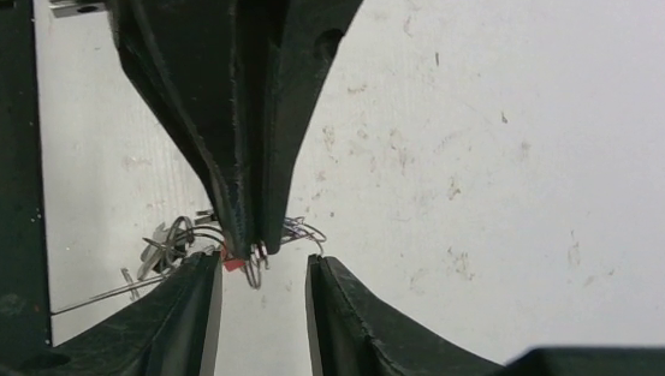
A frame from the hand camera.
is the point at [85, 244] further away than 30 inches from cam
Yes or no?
no
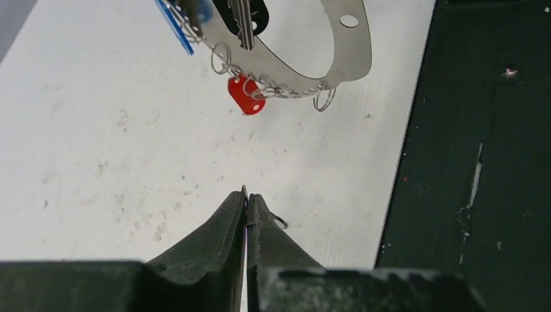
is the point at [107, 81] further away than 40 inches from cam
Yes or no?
no
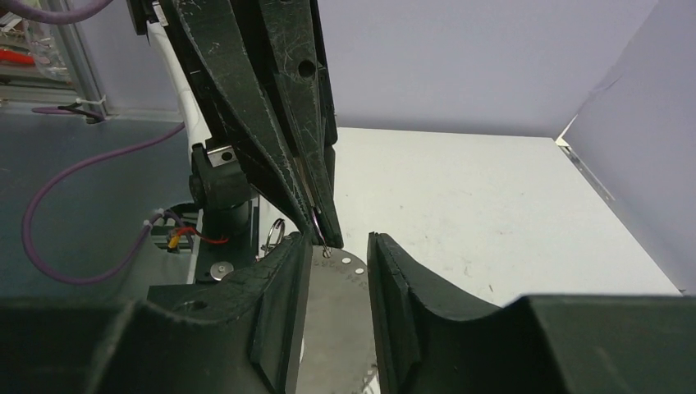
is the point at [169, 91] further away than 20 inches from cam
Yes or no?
yes
